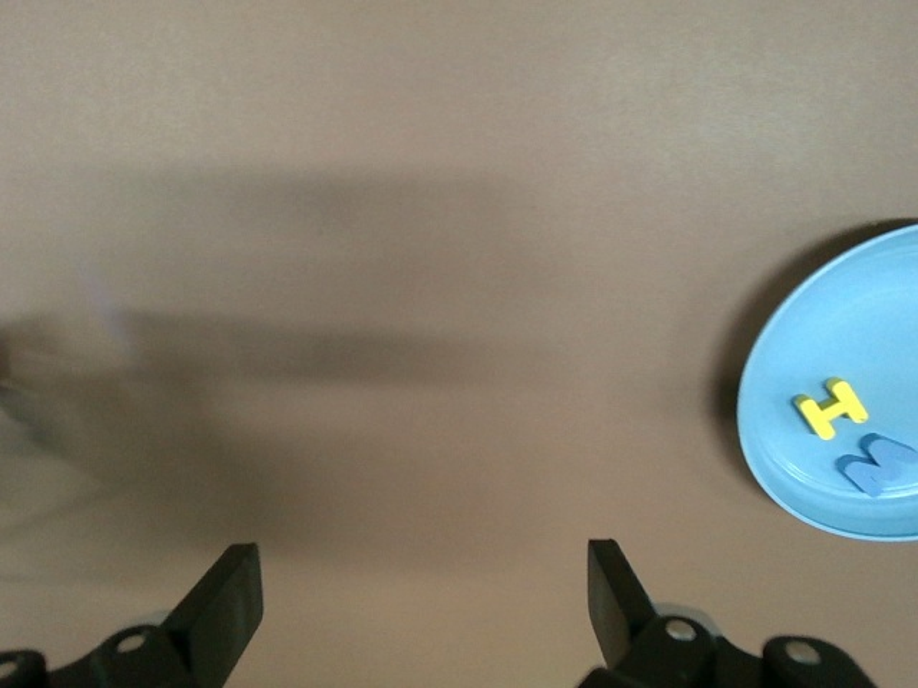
The blue plate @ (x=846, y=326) is located 29.3 cm from the end effector's fingertips.
